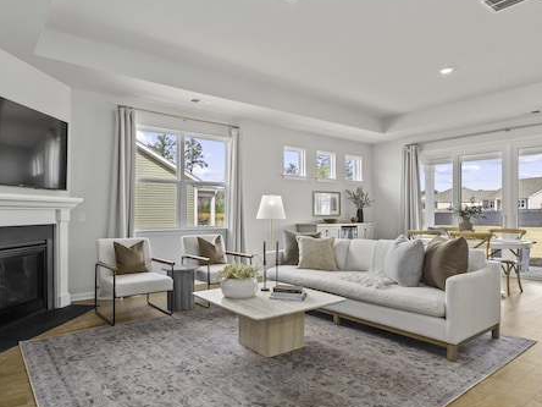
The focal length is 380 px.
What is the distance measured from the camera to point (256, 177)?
6188 mm

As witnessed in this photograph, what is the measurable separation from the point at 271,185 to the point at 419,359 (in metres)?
4.08

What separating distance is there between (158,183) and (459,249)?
3.84 meters

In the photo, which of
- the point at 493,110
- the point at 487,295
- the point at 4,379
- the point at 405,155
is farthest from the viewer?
the point at 405,155

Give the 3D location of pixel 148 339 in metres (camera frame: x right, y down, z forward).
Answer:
(-1.05, 1.16, 3.09)

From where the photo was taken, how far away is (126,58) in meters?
4.06

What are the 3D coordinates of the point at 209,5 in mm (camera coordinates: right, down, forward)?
(-526, -1655, 3240)

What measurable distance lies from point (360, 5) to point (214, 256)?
310 centimetres

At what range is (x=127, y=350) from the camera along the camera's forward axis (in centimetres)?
283

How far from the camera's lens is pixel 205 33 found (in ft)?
12.3

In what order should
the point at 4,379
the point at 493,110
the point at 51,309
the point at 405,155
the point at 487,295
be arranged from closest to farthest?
the point at 4,379 < the point at 487,295 < the point at 51,309 < the point at 493,110 < the point at 405,155

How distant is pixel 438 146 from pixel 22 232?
22.6ft

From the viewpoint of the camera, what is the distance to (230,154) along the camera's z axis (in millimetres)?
5877

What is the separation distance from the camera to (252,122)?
6.14 metres

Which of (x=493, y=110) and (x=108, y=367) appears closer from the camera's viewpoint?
(x=108, y=367)

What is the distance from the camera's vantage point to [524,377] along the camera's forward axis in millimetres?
2509

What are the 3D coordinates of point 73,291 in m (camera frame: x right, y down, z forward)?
(-2.40, 1.07, 4.38)

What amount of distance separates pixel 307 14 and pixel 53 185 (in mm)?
3098

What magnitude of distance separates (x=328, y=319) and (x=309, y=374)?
4.40 ft

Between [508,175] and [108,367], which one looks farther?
[508,175]

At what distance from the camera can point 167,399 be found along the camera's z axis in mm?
2099

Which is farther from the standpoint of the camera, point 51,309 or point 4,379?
point 51,309

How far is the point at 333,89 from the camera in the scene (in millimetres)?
5590
